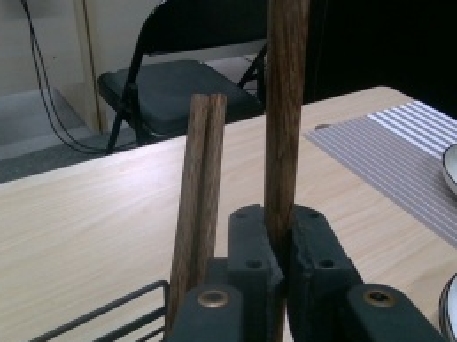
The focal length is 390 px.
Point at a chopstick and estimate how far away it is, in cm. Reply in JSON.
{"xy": [202, 167], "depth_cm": 16.0}
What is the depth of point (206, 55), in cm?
180.0
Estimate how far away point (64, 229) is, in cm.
38.2
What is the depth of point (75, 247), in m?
0.367
